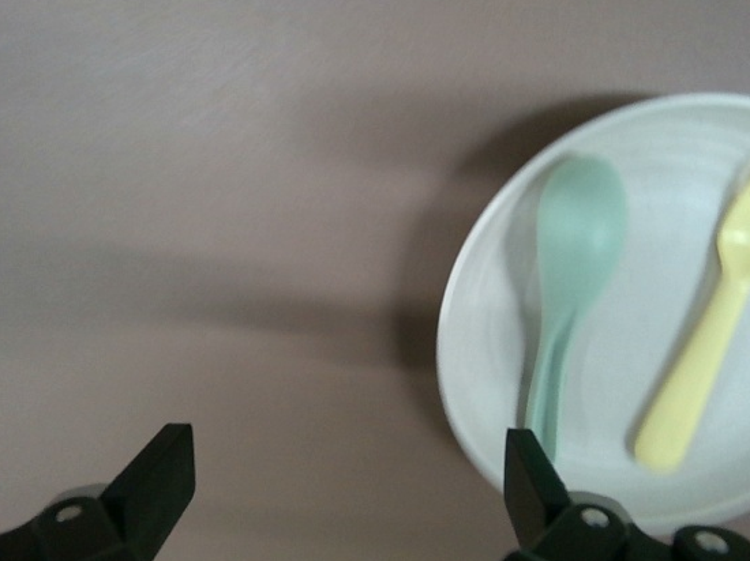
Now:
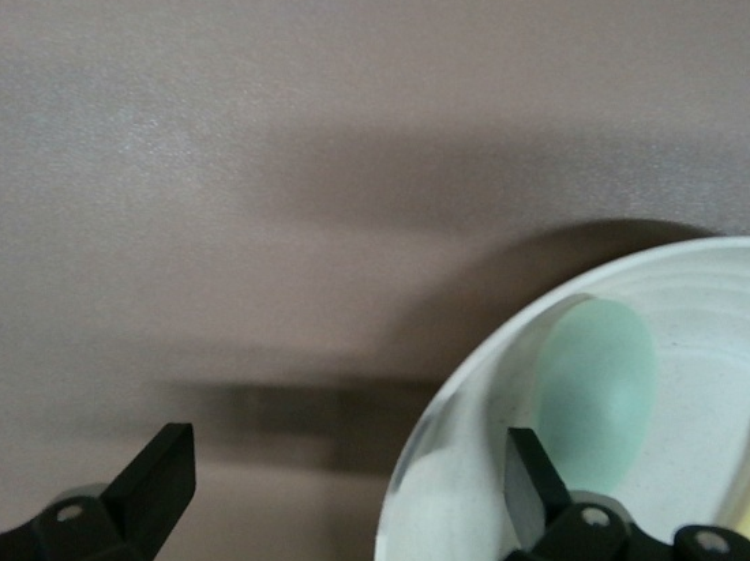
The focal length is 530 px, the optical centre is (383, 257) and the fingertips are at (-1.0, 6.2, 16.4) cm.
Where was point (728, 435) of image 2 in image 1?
[689, 259]
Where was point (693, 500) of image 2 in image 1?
[663, 314]
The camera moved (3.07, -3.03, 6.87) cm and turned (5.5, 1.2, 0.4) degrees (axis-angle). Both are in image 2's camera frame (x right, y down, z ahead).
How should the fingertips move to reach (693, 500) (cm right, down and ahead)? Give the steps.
Same point in image 1: (663, 314)
Lens distortion: small
With the camera's turn undone = (663, 314) rotated by (-5.5, -1.2, -0.4) degrees = (654, 363)
Parallax in y = 363 − 500 = -137 px
Pixels from centre = 363 − 257 = 106 px
Depth = (focal length × move down − pixels from centre × move ahead) / parallax = (530 × (-3.03) − 106 × 6.87) / (-137) = (-1605.9 − 728.22) / (-137) = -2334.12 / (-137) = 17.0 cm
Right of the camera = (x − centre x) × depth / focal length = (693 − 383) × 17.0 / 530 = 9.9 cm
Down from the camera = (y − centre y) × depth / focal length = (500 − 257) × 17.0 / 530 = 7.8 cm
Offset = (right, down, depth) − fingertips = (9.9, 7.8, 17.0) − (-1.0, 6.2, 16.4) = (10.9, 1.6, 0.6) cm
Is that point where the fingertips would close? no
